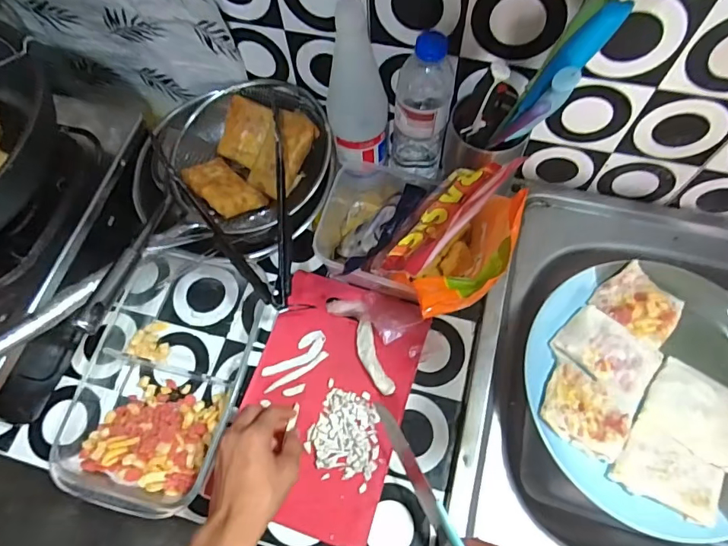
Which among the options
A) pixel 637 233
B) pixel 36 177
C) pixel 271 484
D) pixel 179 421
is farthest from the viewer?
pixel 637 233

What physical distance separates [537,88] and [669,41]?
12.0 centimetres

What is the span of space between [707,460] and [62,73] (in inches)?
38.12

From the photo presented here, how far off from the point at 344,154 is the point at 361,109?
3.02 inches

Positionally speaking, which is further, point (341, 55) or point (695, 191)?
point (695, 191)

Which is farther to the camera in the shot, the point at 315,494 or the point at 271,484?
the point at 315,494

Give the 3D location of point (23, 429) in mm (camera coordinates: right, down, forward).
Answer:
(-412, 189, 550)

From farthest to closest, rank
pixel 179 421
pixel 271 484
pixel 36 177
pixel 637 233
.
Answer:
pixel 637 233 → pixel 179 421 → pixel 36 177 → pixel 271 484

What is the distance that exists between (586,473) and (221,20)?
0.62 m

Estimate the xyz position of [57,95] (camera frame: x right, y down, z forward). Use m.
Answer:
(-0.478, -0.277, 0.709)

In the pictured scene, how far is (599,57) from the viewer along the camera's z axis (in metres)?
0.44

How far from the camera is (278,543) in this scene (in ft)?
1.56

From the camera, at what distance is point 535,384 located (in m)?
0.46

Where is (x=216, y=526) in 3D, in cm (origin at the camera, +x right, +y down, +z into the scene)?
(-12.1, 20.7, 37.2)

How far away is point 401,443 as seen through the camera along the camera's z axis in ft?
1.49

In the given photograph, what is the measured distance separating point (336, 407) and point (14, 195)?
0.39 m

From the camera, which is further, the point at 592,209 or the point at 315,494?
the point at 592,209

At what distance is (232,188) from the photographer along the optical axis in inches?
22.49

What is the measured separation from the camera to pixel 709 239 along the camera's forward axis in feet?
1.90

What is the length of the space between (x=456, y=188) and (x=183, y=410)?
395 mm

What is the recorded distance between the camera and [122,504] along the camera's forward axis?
475mm

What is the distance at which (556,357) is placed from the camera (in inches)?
18.88

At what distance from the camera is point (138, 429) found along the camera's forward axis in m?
0.52
